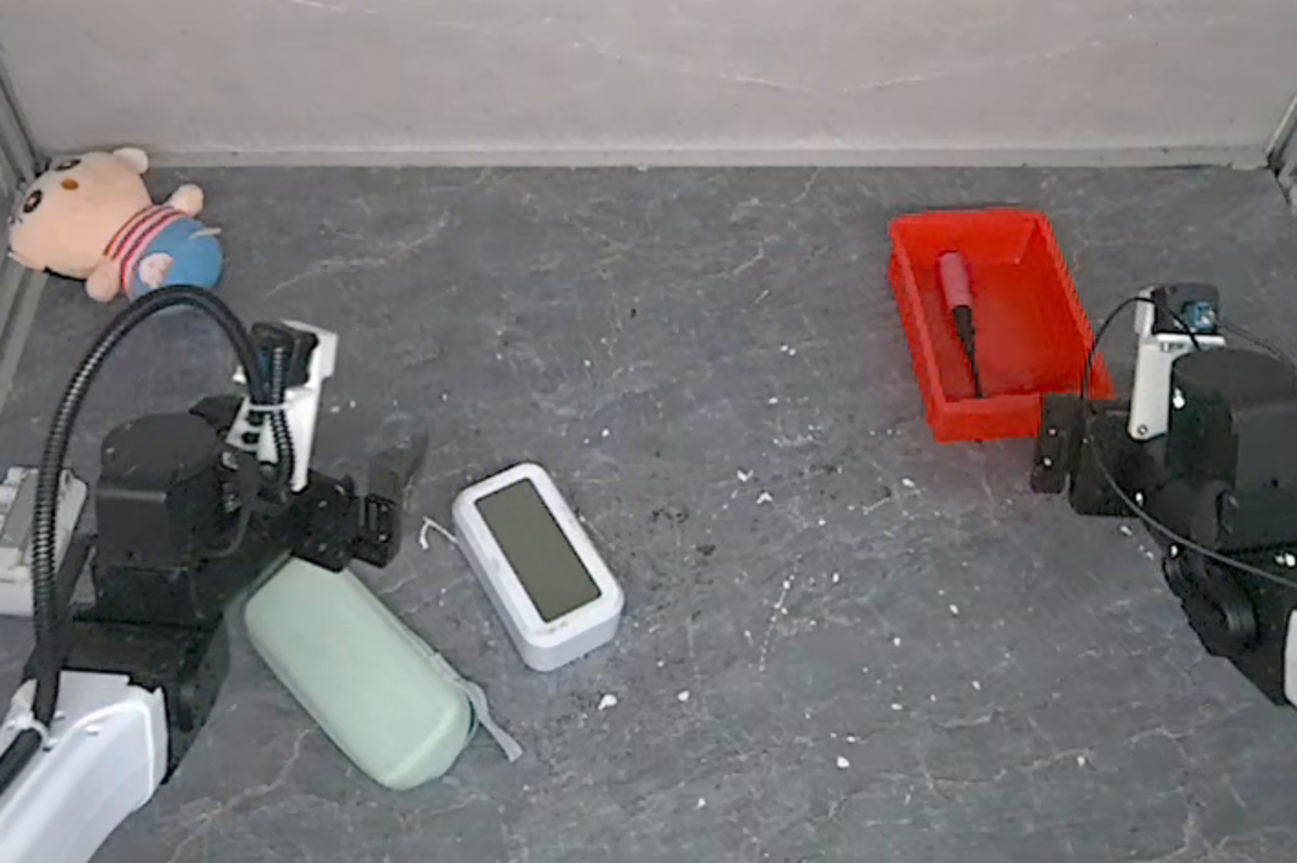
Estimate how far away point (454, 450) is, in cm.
103.8
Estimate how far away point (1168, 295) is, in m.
0.777
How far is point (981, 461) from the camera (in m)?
1.034
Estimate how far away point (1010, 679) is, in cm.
92.2
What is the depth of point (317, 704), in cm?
88.1
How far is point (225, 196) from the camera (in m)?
1.222
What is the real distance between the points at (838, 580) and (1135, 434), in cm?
26.0
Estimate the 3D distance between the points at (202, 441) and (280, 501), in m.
0.095
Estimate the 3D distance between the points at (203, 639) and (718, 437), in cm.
48.8
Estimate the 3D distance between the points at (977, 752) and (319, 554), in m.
0.457
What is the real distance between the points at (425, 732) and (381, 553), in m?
0.148
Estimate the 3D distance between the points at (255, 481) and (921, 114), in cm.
73.2
